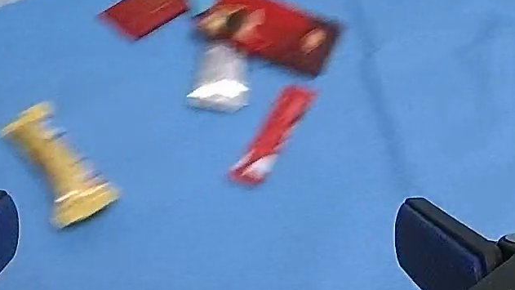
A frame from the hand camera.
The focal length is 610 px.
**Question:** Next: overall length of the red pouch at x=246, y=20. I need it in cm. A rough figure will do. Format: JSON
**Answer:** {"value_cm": 11}

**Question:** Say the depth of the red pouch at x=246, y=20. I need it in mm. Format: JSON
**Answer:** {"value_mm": 505}

